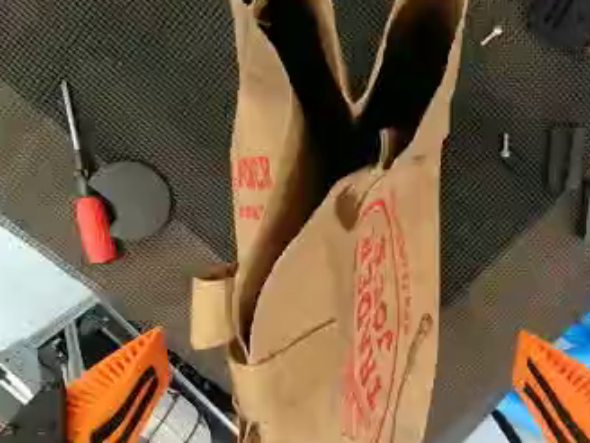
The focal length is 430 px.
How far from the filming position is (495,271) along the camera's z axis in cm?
44.4

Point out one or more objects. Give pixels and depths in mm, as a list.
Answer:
- screwdriver (92, 229): 427 mm

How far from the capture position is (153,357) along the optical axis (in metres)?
0.17

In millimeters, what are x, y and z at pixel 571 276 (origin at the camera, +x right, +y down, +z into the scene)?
(304, 60, 441)

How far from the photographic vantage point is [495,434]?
3.934 feet

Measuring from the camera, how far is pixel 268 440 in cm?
13.6

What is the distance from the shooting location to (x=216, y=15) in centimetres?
41.1

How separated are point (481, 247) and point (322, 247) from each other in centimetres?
34.7

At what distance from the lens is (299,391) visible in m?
0.15

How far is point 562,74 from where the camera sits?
405 millimetres

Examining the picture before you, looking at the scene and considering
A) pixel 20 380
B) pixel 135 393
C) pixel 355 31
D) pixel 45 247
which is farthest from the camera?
pixel 20 380

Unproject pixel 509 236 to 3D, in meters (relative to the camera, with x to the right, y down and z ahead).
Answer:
(0.228, 0.016, 0.436)

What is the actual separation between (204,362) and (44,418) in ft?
1.20

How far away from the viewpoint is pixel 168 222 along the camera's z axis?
44.9 centimetres

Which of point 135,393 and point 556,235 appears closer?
point 135,393

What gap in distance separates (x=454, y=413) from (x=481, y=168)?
288 millimetres

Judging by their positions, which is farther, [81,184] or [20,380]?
[20,380]
